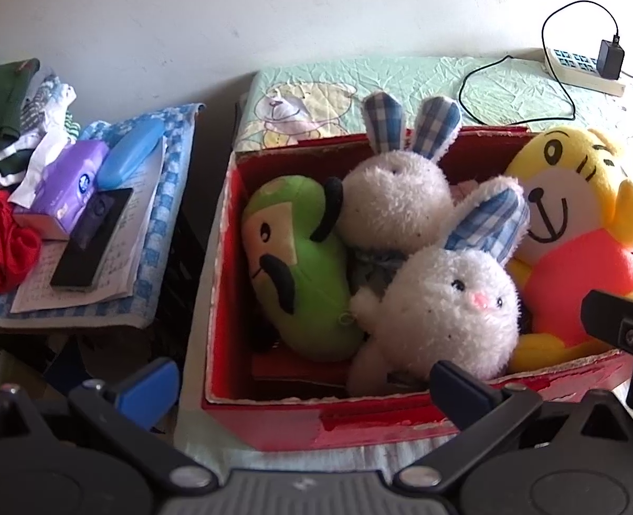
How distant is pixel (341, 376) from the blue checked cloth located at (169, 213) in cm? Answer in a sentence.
I'd say 32.5 cm.
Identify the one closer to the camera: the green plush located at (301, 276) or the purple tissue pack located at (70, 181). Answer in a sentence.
The green plush is closest.
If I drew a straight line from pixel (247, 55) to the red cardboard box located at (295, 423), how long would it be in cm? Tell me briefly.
Somewhere around 63.2 cm.
